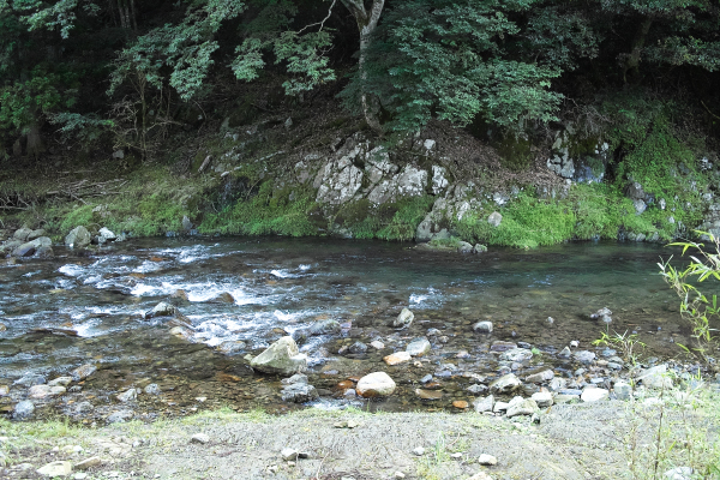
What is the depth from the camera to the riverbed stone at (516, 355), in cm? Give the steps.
Opposite edges: (501, 353), (532, 355)
Actual span parallel to the image plane ≈ 35.8 cm
Apparent span = √((532 − 501)² + (355 − 353)²) = 31 px
Focal length ≈ 530 px
Distance from the camera = focal length × actual span ÷ apparent span = 530 × 35.8 ÷ 31 = 612.1 cm
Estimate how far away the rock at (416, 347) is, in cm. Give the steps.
Opposite edges: (406, 347), (430, 347)
Actual span parallel to the image plane ≈ 28.7 cm
Apparent span = 430 − 406 = 24 px
Distance from the camera = focal length × actual span ÷ apparent span = 530 × 28.7 ÷ 24 = 633.8 cm
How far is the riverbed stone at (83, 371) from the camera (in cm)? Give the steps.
Opposite edges: (72, 377), (96, 366)
Actual span parallel to the image plane ≈ 28.3 cm
Apparent span = √((96 − 72)² + (377 − 366)²) = 26 px
Distance from the camera = focal length × actual span ÷ apparent span = 530 × 28.3 ÷ 26 = 576.9 cm
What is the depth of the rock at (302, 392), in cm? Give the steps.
Opposite edges: (281, 396), (316, 390)
Actual span parallel to the image plane ≈ 34.6 cm
Apparent span = √((316 − 281)² + (396 − 390)²) = 36 px
Distance from the camera = focal length × actual span ÷ apparent span = 530 × 34.6 ÷ 36 = 509.4 cm
